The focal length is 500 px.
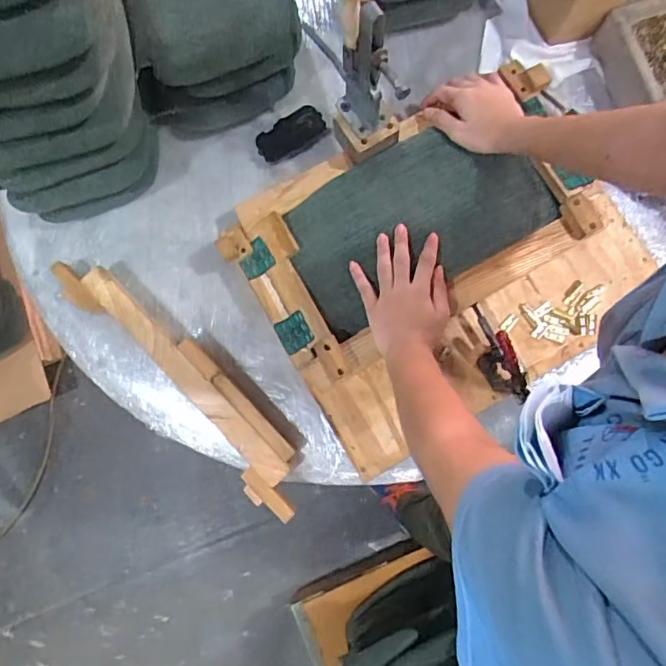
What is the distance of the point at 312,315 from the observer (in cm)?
67.8

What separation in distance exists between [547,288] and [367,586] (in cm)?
91.6

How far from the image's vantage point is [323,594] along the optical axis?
1.287m

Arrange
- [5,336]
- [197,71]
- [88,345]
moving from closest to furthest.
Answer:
[197,71] → [88,345] → [5,336]

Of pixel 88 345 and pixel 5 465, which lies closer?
pixel 88 345

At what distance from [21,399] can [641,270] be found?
157.5 centimetres

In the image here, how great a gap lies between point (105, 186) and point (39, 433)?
1.127 metres

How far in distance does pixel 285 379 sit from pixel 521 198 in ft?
1.384

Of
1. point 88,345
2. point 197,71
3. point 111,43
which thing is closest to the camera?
point 111,43

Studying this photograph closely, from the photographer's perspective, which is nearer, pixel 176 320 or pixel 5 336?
pixel 176 320

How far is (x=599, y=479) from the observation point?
0.223 m

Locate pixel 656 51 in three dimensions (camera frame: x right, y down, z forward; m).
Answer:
(0.506, -0.440, 0.779)

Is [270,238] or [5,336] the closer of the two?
[270,238]

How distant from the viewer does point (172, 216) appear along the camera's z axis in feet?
2.544

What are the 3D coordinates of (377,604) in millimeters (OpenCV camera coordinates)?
(108, 657, 1207)

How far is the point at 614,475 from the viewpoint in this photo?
218 millimetres

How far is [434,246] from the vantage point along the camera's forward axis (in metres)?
0.668

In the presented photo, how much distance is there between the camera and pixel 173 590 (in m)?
1.433

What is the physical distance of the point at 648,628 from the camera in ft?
0.537

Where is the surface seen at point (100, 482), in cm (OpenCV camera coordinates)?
(-69.3, 44.5, 148.9)

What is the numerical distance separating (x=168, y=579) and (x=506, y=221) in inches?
53.22

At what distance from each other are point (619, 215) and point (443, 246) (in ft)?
0.966

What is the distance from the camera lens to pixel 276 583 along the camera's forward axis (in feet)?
4.689
